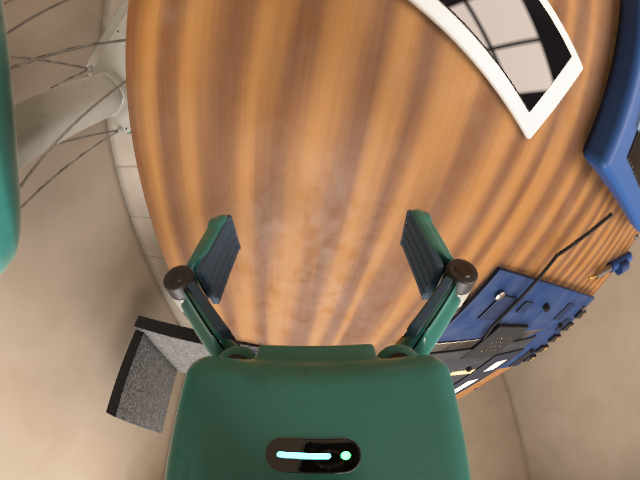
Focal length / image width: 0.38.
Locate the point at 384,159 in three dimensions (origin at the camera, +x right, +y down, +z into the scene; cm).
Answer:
(5.2, -6.4, 18.4)

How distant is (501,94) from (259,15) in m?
0.190

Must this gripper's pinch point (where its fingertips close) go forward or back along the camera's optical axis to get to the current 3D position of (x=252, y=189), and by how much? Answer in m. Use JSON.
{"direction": "forward", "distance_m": 0.065}

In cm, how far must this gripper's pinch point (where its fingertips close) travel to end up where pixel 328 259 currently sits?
12.1

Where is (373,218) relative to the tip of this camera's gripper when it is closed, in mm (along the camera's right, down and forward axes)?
(50, -13, 84)

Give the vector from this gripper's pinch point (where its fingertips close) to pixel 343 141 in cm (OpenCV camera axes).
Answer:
(1.8, -6.8, 3.9)

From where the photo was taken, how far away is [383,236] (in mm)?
234

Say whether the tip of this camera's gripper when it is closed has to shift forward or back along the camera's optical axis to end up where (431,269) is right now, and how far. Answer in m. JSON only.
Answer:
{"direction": "back", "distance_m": 0.039}

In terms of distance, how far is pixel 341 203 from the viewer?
211 mm

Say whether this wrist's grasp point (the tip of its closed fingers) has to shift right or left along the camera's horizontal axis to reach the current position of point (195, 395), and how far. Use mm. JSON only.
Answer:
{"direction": "left", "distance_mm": 29}

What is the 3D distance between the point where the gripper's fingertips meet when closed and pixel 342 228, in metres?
0.095

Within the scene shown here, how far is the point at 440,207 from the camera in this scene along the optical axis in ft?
0.693

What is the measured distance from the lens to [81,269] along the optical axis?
2.302ft

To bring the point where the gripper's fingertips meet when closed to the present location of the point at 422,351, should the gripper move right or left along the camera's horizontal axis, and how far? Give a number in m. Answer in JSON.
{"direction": "right", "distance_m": 0.036}

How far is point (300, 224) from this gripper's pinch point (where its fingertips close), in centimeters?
9.1

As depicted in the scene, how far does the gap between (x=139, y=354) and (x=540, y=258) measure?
126.8 cm

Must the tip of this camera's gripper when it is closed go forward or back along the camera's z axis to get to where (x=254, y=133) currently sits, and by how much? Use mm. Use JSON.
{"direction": "forward", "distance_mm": 33}

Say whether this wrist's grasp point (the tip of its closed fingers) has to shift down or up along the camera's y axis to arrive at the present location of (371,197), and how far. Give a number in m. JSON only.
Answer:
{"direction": "up", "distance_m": 0.030}

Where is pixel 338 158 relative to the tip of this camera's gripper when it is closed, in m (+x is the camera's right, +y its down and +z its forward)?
(0.015, -0.057, 0.048)

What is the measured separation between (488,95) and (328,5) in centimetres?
14.0
